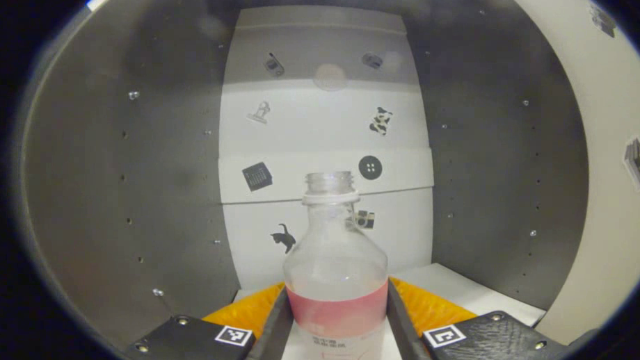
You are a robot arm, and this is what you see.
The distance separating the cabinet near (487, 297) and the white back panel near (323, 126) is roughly 40.3 centimetres.
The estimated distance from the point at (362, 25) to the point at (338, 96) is 23.2 centimetres.
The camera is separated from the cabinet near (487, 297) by 20.3 centimetres.
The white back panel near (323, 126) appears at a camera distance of 36.3 centimetres.
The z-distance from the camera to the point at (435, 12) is 24.8 centimetres.
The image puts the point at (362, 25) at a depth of 37.7 centimetres.
